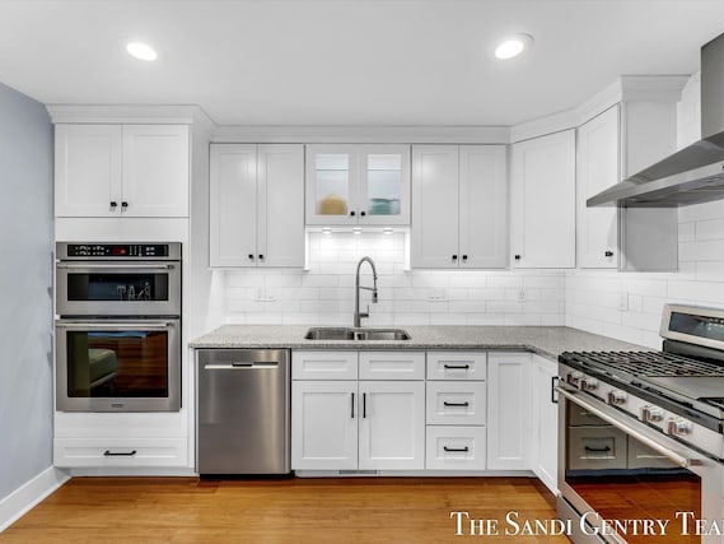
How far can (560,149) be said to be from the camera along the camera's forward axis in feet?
9.27

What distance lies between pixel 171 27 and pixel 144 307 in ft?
5.23

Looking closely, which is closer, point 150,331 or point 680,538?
point 680,538

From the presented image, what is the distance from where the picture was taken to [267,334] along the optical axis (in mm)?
2971

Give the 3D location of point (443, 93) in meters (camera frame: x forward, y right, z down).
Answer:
(2.49, 0.46, -1.01)

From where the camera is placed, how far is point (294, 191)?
3.06m

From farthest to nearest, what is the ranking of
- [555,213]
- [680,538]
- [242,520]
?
[555,213]
[242,520]
[680,538]

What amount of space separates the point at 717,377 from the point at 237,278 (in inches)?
114

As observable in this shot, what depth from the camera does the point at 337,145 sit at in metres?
3.06

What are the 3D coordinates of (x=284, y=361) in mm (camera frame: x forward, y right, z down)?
(2707, -483, 552)

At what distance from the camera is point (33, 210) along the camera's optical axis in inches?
99.0

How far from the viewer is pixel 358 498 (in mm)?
2580

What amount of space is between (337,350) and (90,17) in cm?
203

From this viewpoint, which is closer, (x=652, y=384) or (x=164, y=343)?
(x=652, y=384)

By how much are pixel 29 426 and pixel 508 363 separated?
2858 millimetres

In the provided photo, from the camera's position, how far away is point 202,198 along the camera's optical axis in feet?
9.64

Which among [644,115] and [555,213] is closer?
[644,115]

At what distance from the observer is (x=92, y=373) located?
2.65 m

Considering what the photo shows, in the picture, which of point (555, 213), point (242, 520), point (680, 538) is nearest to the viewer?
point (680, 538)

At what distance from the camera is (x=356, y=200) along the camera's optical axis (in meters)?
3.08

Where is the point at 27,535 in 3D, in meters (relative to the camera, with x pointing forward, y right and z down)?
(2.21, -1.72, 1.35)

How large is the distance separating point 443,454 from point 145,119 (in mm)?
2774

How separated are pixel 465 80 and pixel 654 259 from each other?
139cm
